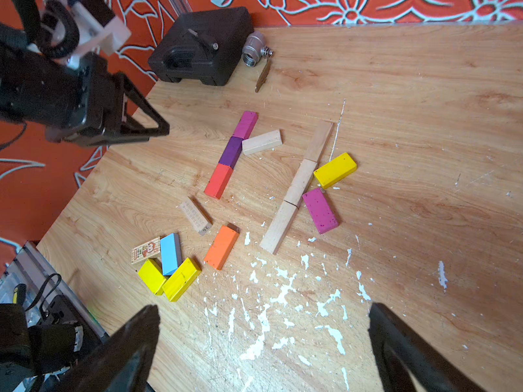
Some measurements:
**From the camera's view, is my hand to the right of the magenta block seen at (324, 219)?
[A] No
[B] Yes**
A

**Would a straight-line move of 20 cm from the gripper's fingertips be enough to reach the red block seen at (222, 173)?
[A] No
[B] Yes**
A

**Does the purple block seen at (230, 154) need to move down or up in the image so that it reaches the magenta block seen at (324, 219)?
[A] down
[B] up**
A

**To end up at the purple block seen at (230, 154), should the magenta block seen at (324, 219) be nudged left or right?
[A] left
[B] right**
A

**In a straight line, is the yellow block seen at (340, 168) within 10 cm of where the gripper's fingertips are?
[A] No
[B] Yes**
A

